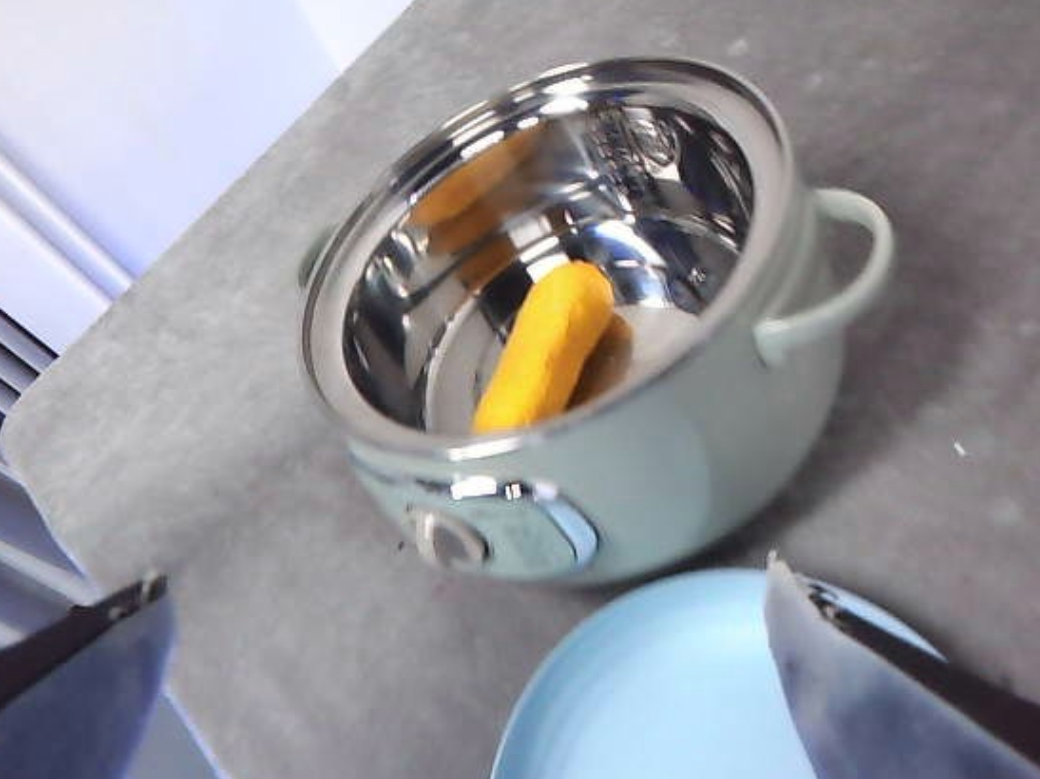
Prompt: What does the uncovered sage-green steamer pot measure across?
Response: 23.0 cm

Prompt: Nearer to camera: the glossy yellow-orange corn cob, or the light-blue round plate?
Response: the light-blue round plate

